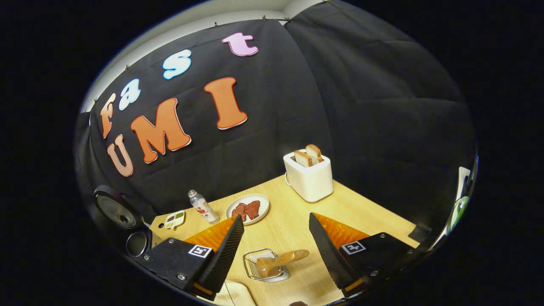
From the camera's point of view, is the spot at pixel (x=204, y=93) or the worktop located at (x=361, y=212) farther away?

the spot at pixel (x=204, y=93)

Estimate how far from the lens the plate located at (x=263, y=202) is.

54.0 cm

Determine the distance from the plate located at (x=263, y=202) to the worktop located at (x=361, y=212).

38.3 cm

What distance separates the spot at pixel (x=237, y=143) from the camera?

69.8 cm

